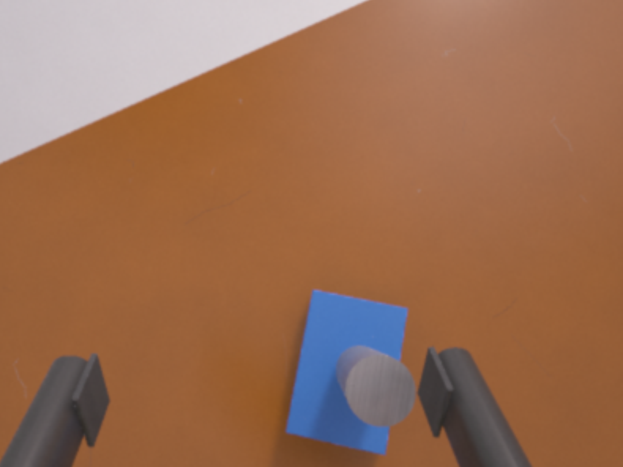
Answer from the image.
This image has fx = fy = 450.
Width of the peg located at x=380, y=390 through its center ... 2.4 centimeters
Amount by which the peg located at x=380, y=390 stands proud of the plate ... 6.5 centimeters
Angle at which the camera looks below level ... 79 deg
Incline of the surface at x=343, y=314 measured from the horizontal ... 0 deg
